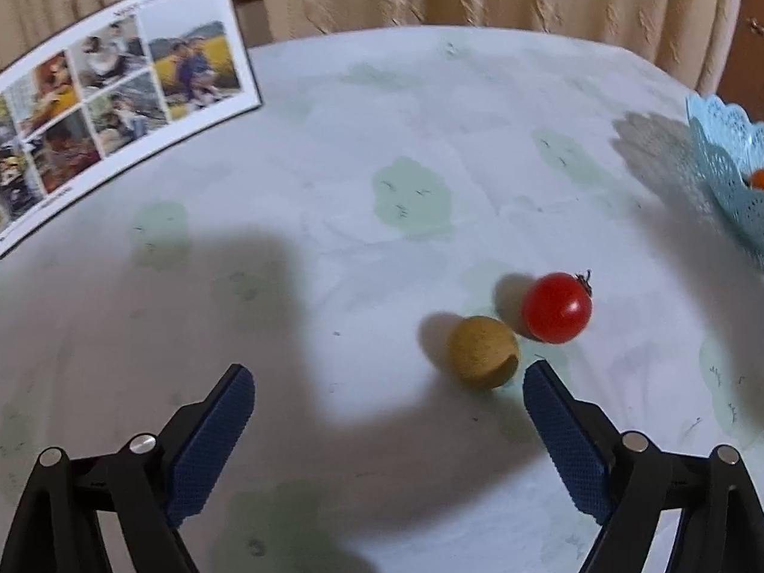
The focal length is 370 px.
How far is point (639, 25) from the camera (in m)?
0.59
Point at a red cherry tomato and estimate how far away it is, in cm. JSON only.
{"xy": [557, 305], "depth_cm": 13.1}
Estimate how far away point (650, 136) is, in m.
0.26
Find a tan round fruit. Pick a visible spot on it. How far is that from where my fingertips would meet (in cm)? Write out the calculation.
Where the fingertips would meet: at (387, 360), depth ~ 13.1 cm
Tan round fruit: at (483, 349), depth ~ 12.1 cm
Forward = object depth - fingertip depth = 12.1 - 13.1 = -1.0 cm
Right of the fingertips ~ 3.3 cm
Down from the fingertips ~ -0.6 cm
Distance = sqrt(forward**2 + right**2 + down**2) = sqrt((-1.0)**2 + 3.3**2 + (-0.6)**2) = 3.5 cm
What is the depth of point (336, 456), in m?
0.12
